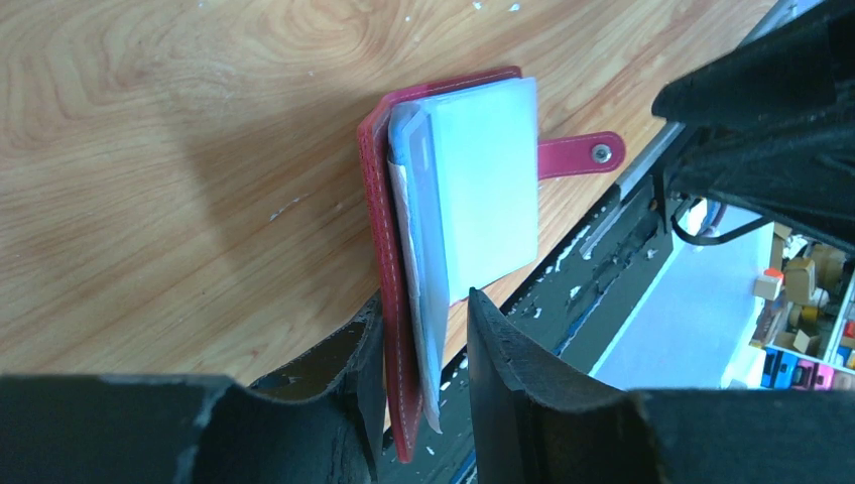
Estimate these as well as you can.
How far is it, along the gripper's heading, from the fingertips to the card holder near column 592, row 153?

In the gripper's forward direction, the gap from the tips to the card holder near column 592, row 153 measures 9.5 cm.

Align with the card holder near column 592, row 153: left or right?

Horizontally, the card holder near column 592, row 153 is offset from the gripper to the right.

